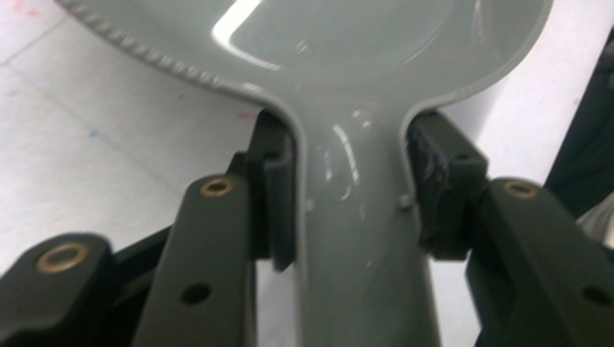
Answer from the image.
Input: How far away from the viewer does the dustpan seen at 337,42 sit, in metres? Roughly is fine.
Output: around 0.11 m
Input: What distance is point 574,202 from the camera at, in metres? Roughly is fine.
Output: around 0.27 m
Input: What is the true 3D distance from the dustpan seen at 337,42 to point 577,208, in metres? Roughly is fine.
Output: around 0.26 m
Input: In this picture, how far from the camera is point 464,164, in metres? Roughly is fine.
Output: around 0.07 m
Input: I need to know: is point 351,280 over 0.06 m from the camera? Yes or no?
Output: yes
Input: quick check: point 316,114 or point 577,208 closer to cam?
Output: point 316,114
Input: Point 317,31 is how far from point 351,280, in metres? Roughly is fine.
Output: around 0.07 m
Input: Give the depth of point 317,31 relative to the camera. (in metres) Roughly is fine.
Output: around 0.11 m
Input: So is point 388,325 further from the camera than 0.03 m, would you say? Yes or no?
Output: yes
